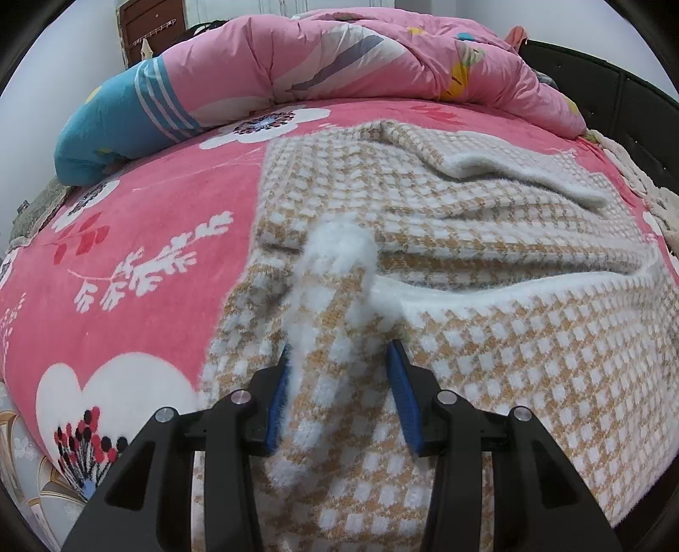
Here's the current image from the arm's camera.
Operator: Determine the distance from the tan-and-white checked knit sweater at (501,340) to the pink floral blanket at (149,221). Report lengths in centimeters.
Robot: 31.4 cm
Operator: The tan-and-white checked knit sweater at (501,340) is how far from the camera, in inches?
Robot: About 4.0 in from the camera.
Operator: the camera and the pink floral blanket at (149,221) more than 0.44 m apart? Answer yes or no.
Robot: No
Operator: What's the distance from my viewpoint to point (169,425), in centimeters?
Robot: It's about 5.8 cm away.
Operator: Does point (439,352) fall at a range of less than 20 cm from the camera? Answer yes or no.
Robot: Yes
